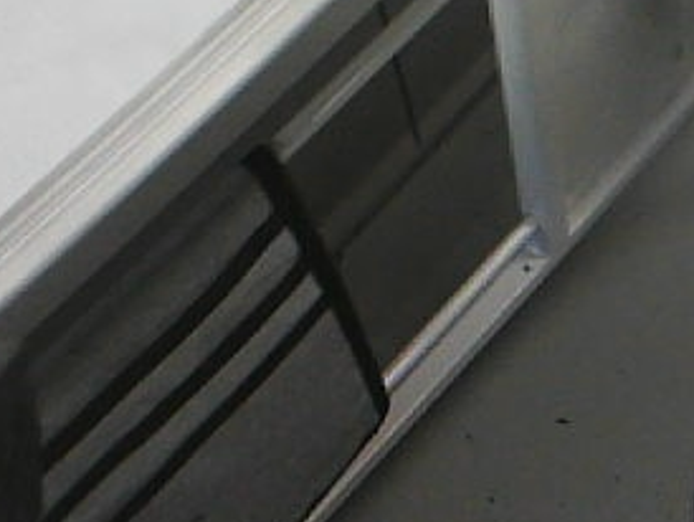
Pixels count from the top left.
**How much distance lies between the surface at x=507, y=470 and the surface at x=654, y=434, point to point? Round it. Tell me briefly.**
That's roughly 0.13 m.

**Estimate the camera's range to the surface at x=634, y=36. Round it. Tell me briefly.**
Looks like 0.67 m.

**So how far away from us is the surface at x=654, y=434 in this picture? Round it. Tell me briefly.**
Depth: 1.12 m.

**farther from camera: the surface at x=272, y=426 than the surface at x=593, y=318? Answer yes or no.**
No.

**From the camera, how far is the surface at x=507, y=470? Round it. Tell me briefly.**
Close to 1.12 m.

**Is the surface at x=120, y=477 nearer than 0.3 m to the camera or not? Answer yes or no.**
No.

